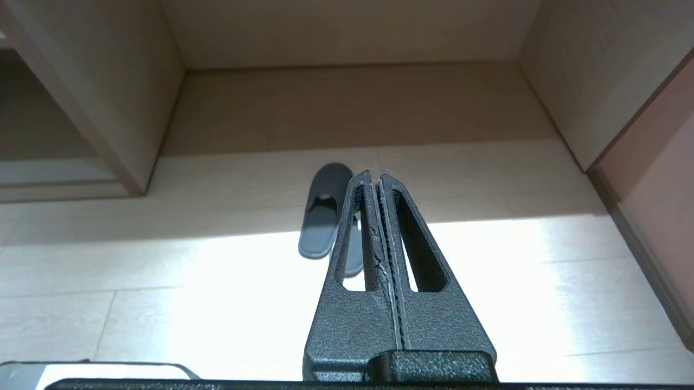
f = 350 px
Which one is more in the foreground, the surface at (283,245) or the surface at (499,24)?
the surface at (283,245)
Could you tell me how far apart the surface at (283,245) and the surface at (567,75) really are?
36.0 inches
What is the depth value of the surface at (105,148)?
29.7 inches
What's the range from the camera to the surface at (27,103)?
38.5 inches
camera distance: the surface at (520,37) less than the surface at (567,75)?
nope
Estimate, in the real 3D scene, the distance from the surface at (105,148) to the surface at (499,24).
46.3 inches
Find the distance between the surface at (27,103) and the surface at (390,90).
41.6 inches
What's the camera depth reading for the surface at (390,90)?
44.8 inches
